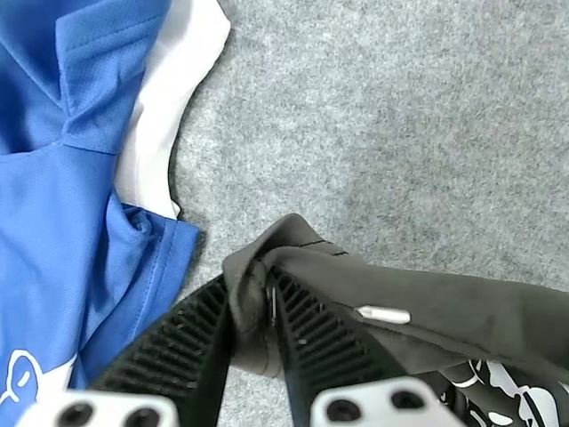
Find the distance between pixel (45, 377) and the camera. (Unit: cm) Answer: 19.7 cm
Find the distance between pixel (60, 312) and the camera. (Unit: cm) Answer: 19.0 cm
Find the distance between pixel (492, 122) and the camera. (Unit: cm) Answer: 21.5 cm
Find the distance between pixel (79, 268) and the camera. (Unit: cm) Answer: 18.6 cm
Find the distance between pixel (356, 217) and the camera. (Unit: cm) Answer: 22.6 cm
